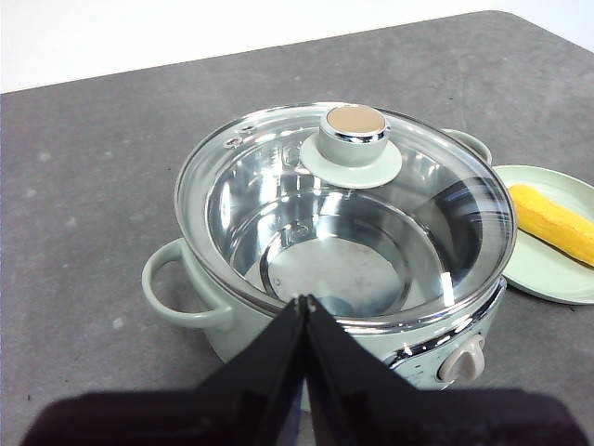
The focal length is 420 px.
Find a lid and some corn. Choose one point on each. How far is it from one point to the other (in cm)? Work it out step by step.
Lid: pixel (396, 255), depth ≈ 40.1 cm
Corn: pixel (543, 218), depth ≈ 44.4 cm
Gap in the image plane ≈ 16.6 cm
Depth gap = 44.4 - 40.1 = 4.3 cm
Straight-line distance = √(gap in the image plane² + depth gap²) = √(16.6² + 4.3²) = 17.1 cm
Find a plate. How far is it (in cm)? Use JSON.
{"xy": [539, 269], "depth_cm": 43.6}
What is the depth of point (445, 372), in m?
0.28
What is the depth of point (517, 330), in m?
0.39
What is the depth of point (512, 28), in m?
0.91
